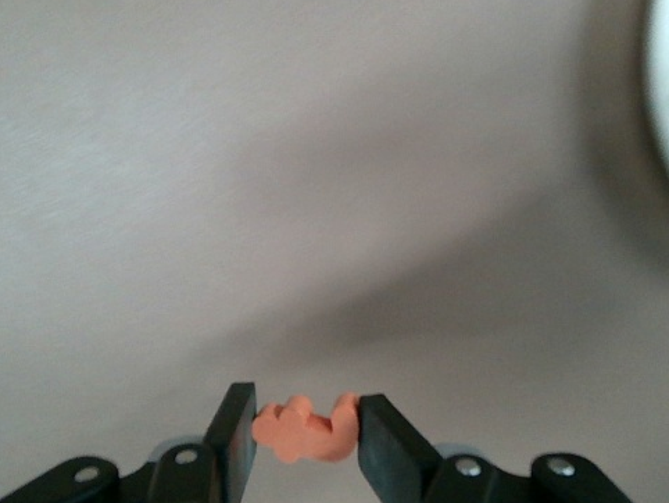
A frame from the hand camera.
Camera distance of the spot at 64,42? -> about 19.5 cm
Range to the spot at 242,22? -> about 19.5 cm
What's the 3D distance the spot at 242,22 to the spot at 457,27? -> about 8.1 cm
